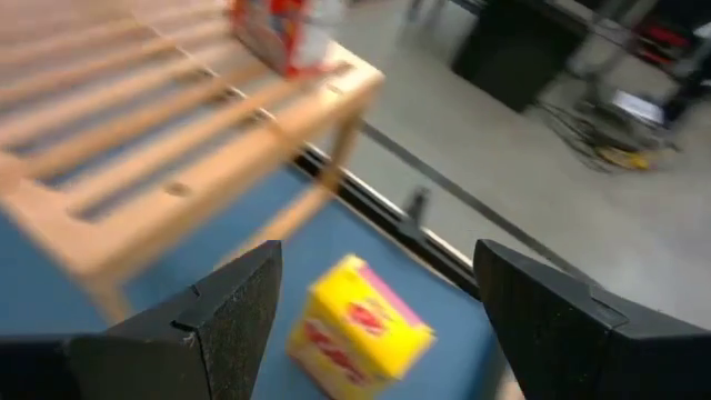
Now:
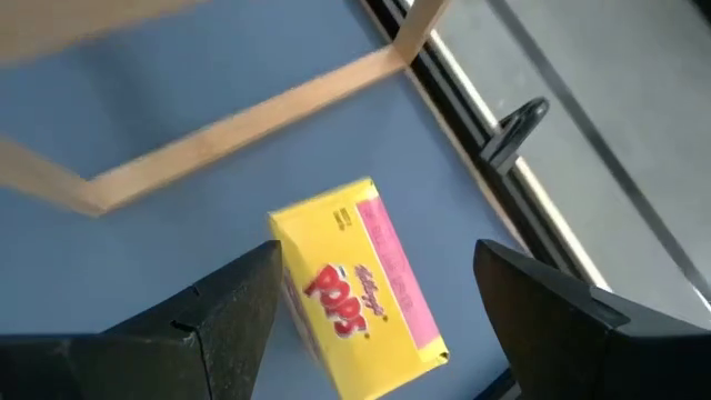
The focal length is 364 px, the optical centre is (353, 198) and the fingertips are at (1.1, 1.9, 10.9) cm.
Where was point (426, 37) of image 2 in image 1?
[342, 172]
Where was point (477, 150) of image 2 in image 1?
[398, 231]
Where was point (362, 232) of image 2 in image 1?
[363, 281]
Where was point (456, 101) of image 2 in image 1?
[373, 205]
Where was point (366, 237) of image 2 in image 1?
[366, 283]
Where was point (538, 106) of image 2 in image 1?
[423, 192]
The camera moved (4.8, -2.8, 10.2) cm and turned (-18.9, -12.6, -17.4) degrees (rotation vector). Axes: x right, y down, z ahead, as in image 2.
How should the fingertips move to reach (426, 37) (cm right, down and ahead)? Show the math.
Same point in image 1: (342, 172)
Lens distortion: small
With the camera's turn undone = (342, 172) rotated by (18.9, 12.6, 17.4) degrees = (454, 54)
Parallax in x = 454 - 426 = 28 px
Pixels from centre = 454 - 353 = 101 px
Depth = (focal length * move right - pixels from centre * move ahead) / parallax = (364 * 4.8 - 101 * 10.2) / 28 = (1747.2 - 1030.2) / 28 = 717 / 28 = 25.6 cm
Right of the camera = (x - centre x) * depth / focal length = (426 - 353) * 25.6 / 364 = 5.1 cm
Down from the camera = (y - centre y) * depth / focal length = (37 - 198) * 25.6 / 364 = -11.3 cm
Offset = (right, down, depth) - fingertips = (5.1, -11.3, 25.6) - (1.1, 1.9, 10.9) = (4.0, -13.2, 14.7) cm
Is that point where the fingertips would close? no
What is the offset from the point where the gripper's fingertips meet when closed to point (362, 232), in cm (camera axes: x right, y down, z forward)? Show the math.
Same point in image 1: (363, 281)
Lens distortion: small
With the camera's turn undone = (363, 281) rotated by (18.9, 12.6, 17.4) degrees = (436, 173)
Parallax in x = 436 - 362 = 74 px
Pixels from centre = 436 - 353 = 83 px
Depth = (focal length * move right - pixels from centre * move ahead) / parallax = (364 * 4.8 - 83 * 10.2) / 74 = (1747.2 - 846.6) / 74 = 900.6 / 74 = 12.2 cm
Right of the camera = (x - centre x) * depth / focal length = (362 - 353) * 12.2 / 364 = 0.3 cm
Down from the camera = (y - centre y) * depth / focal length = (232 - 198) * 12.2 / 364 = 1.1 cm
Offset = (right, down, depth) - fingertips = (0.3, 1.1, 12.2) - (1.1, 1.9, 10.9) = (-0.8, -0.8, 1.3) cm
Is that point where the fingertips would close? maybe
